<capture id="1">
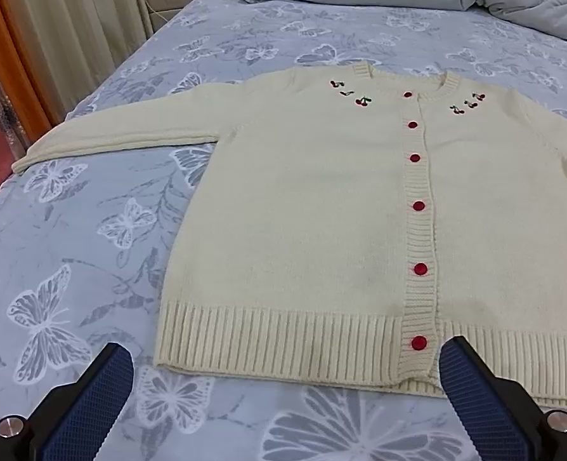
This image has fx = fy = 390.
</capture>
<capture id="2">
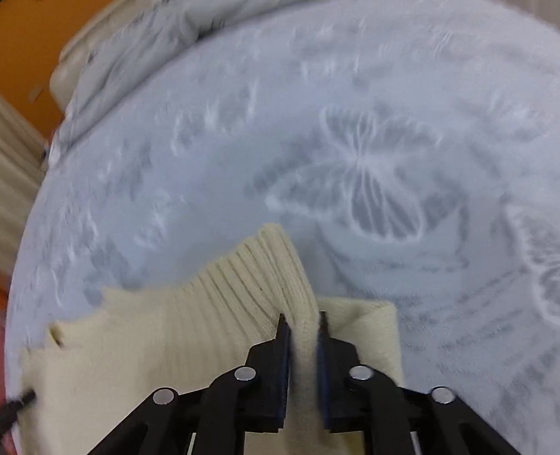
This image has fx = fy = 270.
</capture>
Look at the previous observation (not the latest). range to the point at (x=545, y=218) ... 36.6 cm
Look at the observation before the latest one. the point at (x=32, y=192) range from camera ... 47.7 cm
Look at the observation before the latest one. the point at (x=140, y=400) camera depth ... 28.4 cm
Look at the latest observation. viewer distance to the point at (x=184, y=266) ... 19.4 cm
